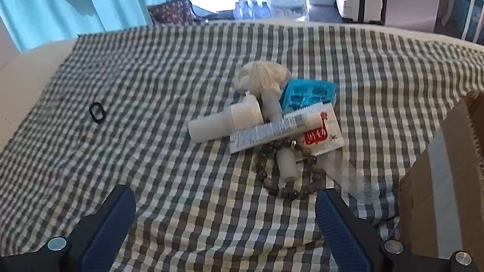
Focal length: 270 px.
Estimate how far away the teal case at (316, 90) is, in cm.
36.6
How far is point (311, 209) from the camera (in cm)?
27.9
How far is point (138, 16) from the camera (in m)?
1.421
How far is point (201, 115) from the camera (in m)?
0.404
